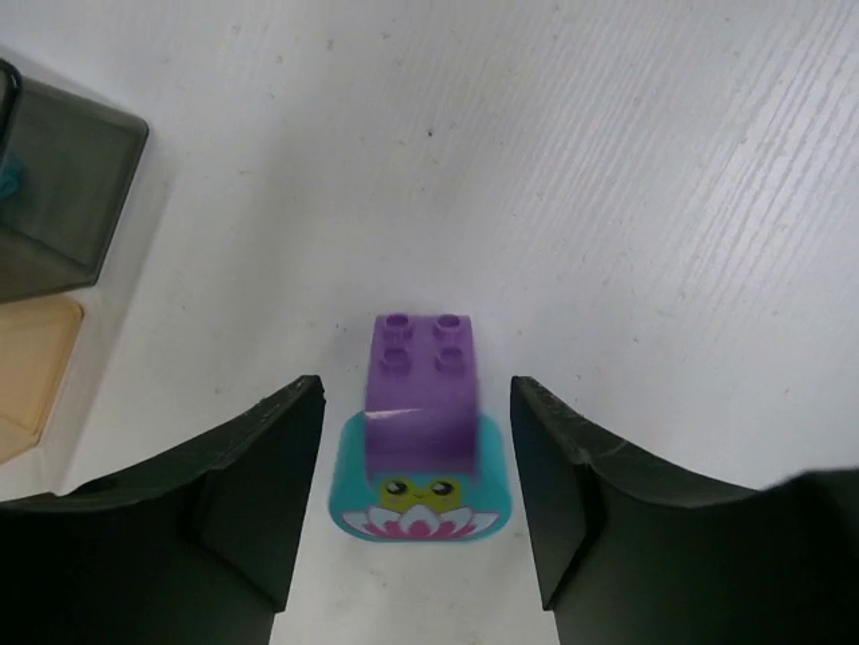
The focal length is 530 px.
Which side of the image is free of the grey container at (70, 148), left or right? right
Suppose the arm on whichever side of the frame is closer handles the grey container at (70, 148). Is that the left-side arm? yes
